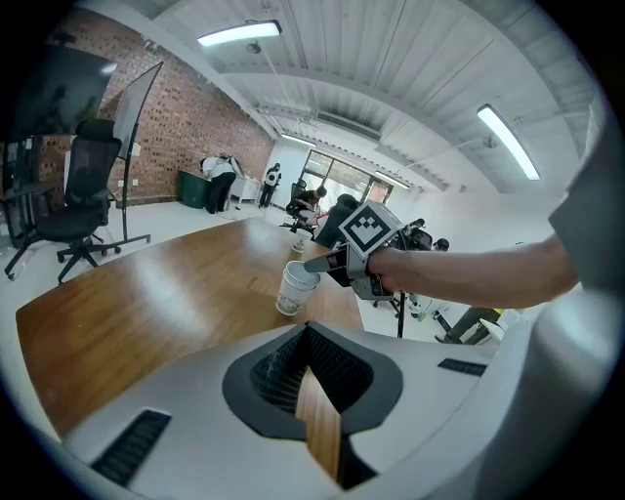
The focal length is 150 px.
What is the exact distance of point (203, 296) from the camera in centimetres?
24.9

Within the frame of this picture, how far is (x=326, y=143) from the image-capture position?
4.506 m

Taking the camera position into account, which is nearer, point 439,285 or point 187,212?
point 439,285

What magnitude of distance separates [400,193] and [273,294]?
5757 millimetres

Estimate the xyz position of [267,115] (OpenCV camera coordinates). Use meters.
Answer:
(-1.154, -3.666, 3.332)

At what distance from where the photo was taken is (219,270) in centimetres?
33.5

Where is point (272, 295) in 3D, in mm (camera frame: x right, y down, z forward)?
(-85, 126, 345)

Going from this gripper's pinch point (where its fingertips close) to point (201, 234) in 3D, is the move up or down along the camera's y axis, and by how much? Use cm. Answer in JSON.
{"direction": "up", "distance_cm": 8.4}

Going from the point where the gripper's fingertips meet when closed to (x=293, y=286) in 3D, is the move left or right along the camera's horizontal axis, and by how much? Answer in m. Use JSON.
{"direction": "left", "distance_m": 0.035}

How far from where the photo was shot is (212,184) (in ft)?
7.893

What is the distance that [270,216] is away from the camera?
402.5 cm

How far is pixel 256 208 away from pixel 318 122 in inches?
111.27

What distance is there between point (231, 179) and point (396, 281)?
10.254ft

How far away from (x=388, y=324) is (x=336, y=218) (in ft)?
4.789

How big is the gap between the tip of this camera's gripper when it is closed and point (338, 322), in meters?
0.281

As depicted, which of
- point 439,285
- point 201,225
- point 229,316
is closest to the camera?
point 439,285

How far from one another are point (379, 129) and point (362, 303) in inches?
138.02

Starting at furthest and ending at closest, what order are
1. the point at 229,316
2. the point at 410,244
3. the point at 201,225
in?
the point at 201,225 → the point at 410,244 → the point at 229,316

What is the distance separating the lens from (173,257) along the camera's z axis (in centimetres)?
29.1

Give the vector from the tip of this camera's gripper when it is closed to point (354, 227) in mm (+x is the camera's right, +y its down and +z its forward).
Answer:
(64, -79, 106)

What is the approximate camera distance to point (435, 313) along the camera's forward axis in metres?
2.165

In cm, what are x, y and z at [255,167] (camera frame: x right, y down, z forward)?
(-178.5, -262.3, 455.8)

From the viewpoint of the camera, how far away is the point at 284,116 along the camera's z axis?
3069 mm

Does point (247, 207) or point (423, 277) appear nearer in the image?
point (423, 277)

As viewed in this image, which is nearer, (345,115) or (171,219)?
(171,219)

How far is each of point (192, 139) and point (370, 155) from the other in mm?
4689

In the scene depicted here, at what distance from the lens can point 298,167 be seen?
4.944 m
